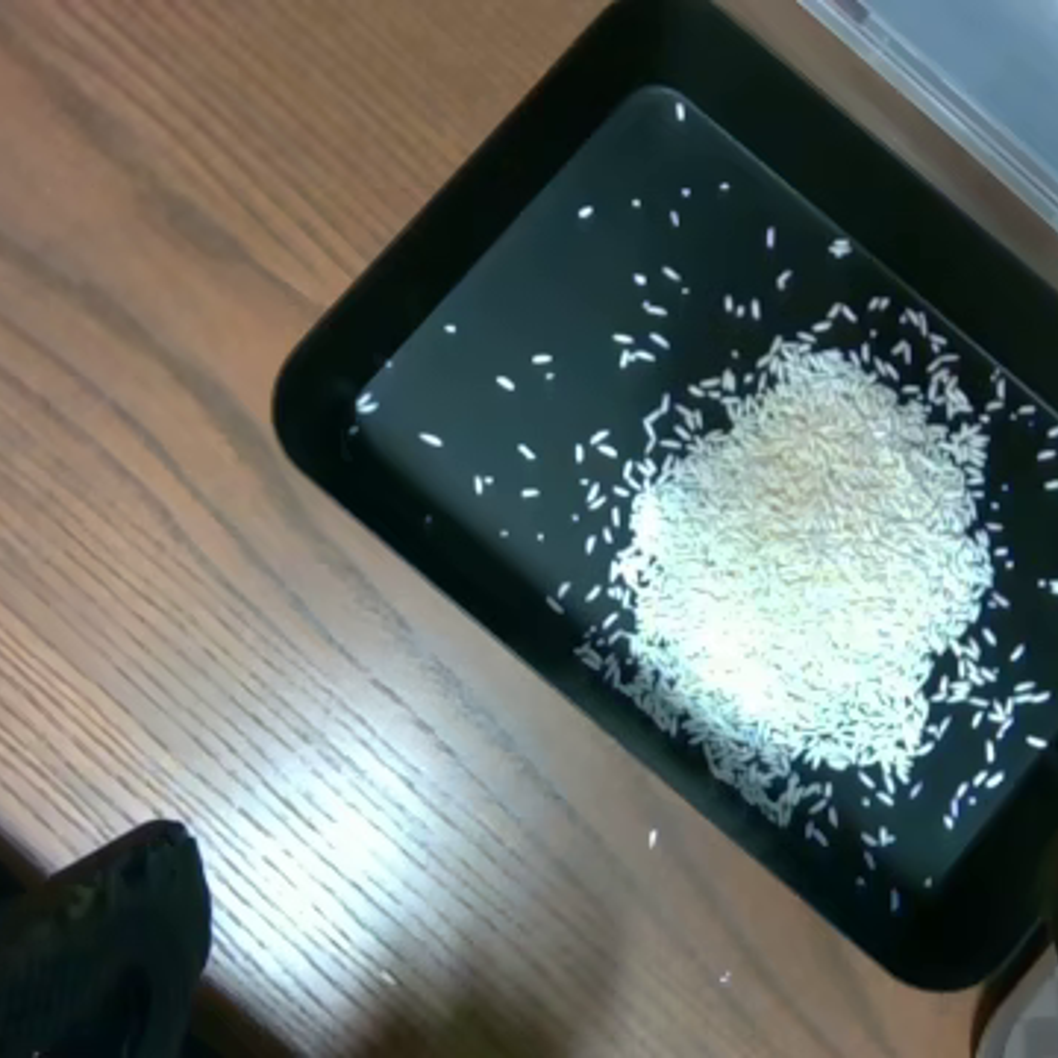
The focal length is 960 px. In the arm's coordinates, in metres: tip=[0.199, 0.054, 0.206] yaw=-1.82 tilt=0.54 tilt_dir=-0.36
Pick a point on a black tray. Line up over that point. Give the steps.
Black tray: at (668, 116)
Spot straight below the gripper: (573, 688)
Error right in the image ≈ 0.030 m
Error up in the image ≈ 0.193 m
Image right, in the arm's axes = (cos(yaw), sin(yaw)) = (cos(-1.82), sin(-1.82)) = (-0.247, -0.969)
Image up, in the arm's axes = (-sin(yaw), cos(yaw)) = (0.969, -0.247)
Move = error right × image right + error up × image up = 0.030 × (-0.247, -0.969) + 0.193 × (0.969, -0.247) = (0.180, -0.077) m
Goal = tip + move = (0.199, 0.054) + (0.180, -0.077) = (0.379, -0.023) m
Distance to move = √(0.180² + (-0.077)²) = 0.196 m
Lined up before the move (within 0.02 m)? 0.196 ≥ 0.02, so no
